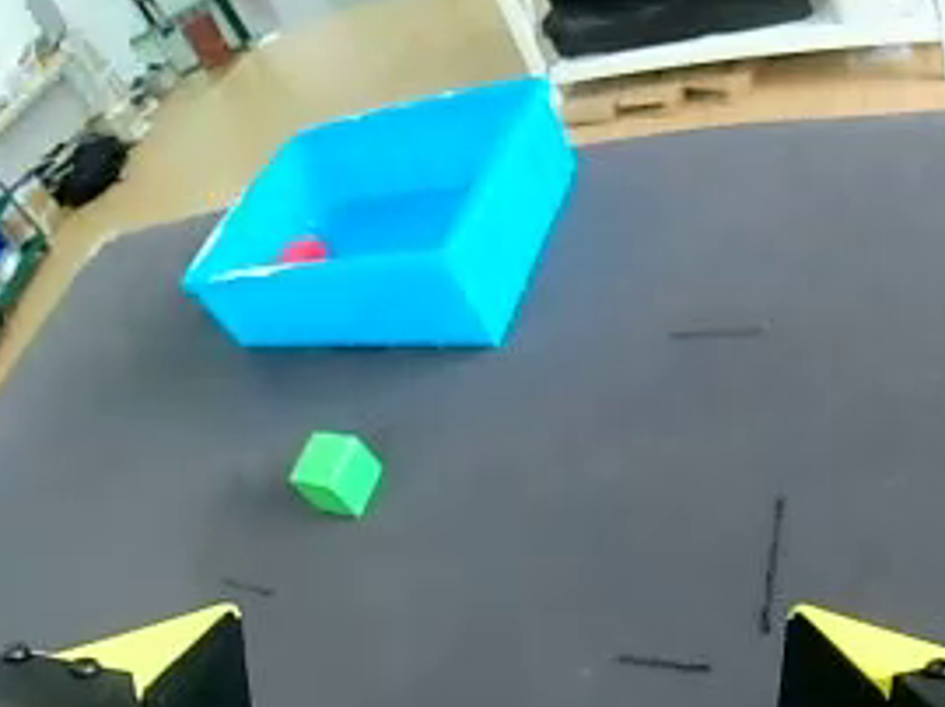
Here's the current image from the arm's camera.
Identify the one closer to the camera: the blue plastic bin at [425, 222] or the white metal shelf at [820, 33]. The blue plastic bin is closer.
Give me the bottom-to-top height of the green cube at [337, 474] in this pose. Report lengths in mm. It stands 27 mm high.
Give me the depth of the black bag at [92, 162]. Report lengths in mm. Maybe 3596 mm.
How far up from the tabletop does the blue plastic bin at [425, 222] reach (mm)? It's 72 mm tall.
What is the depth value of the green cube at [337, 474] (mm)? I'd estimate 350 mm.
